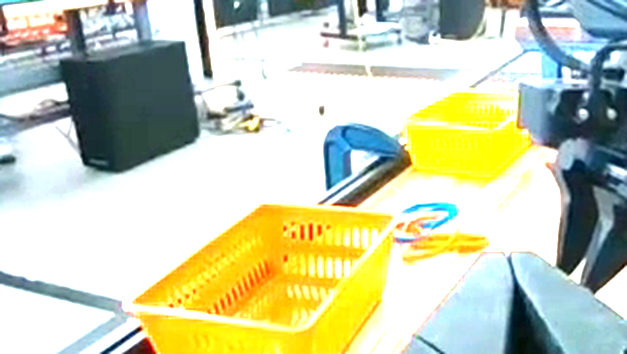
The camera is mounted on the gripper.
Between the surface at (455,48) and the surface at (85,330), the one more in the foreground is the surface at (85,330).
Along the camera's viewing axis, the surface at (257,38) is 18ft out.
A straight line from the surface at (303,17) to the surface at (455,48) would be 5ft long.
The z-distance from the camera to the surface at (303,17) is 20ft.
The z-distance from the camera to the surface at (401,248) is 2ft.
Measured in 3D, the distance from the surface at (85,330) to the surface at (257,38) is 12ft.
